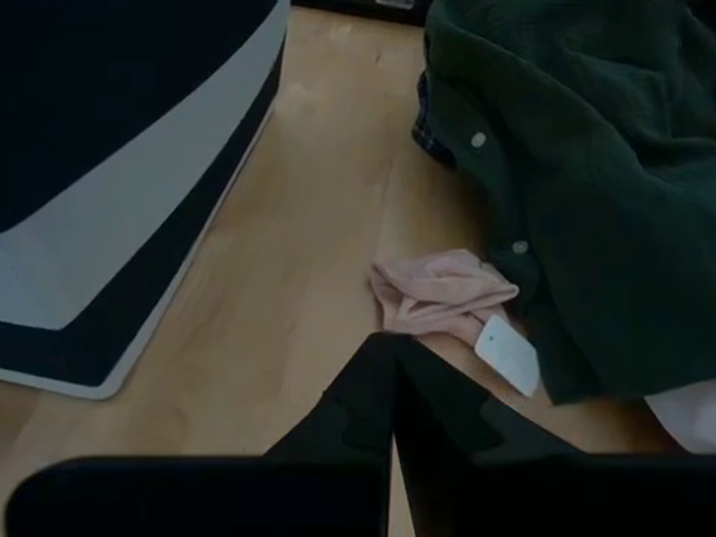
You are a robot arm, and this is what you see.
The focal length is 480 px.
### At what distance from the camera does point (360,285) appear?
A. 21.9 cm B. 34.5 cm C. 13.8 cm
B. 34.5 cm

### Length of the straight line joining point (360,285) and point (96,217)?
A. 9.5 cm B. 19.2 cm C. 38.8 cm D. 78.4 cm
B. 19.2 cm

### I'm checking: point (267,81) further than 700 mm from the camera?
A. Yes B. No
B. No

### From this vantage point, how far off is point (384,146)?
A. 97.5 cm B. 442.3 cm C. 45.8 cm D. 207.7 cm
C. 45.8 cm

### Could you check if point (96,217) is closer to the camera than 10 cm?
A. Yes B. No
B. No

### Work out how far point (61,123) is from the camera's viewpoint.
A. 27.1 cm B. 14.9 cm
B. 14.9 cm

